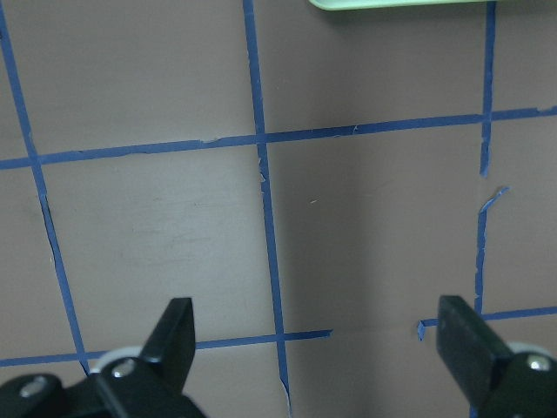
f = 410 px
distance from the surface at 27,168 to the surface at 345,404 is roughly 46.5 centimetres
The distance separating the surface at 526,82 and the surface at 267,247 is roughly 32.6 centimetres.
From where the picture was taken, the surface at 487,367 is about 10.8 centimetres away.
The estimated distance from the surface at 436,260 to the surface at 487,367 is 38.4 centimetres.
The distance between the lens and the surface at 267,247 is 45.9 centimetres.
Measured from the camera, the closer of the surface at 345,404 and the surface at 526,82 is the surface at 526,82.
